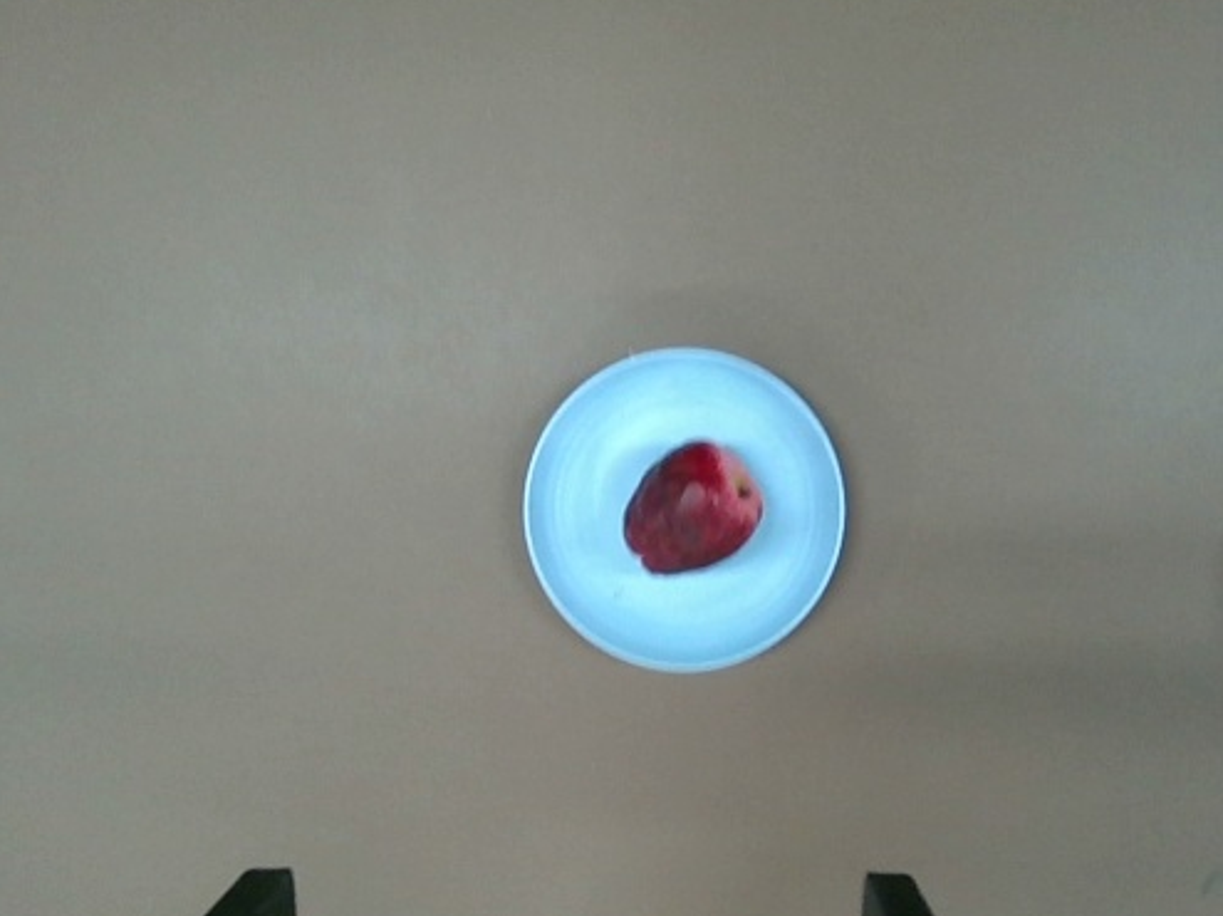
> Planning a pinch grasp on the blue plate at (699, 620): how wide is it (millimetres)? A rough figure will do. Leave out the unit.
202
> the depth at the blue plate at (699, 620) (millimetres)? A rough figure will do. Leave out the unit.
623
